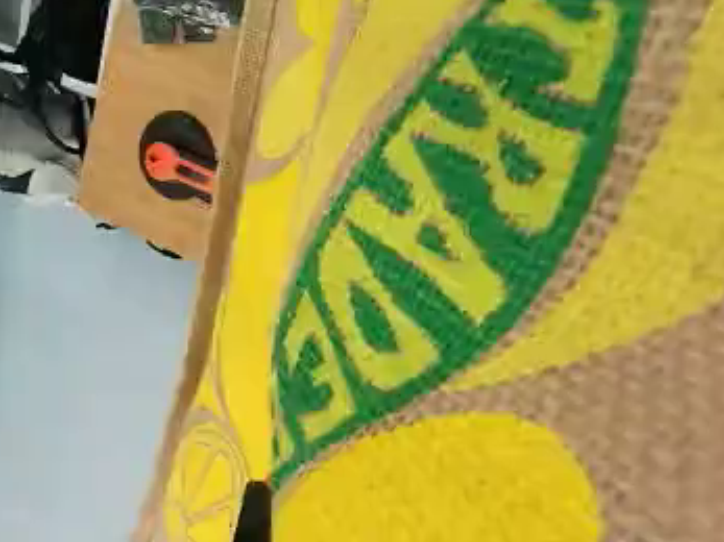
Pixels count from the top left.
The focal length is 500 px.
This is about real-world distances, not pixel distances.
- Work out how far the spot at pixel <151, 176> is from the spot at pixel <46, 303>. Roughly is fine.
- It comes to 1.1 m.
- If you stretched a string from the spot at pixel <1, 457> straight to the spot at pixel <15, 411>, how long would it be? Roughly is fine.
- I'd say 0.2 m.
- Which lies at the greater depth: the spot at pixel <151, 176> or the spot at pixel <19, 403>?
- Probably the spot at pixel <19, 403>.
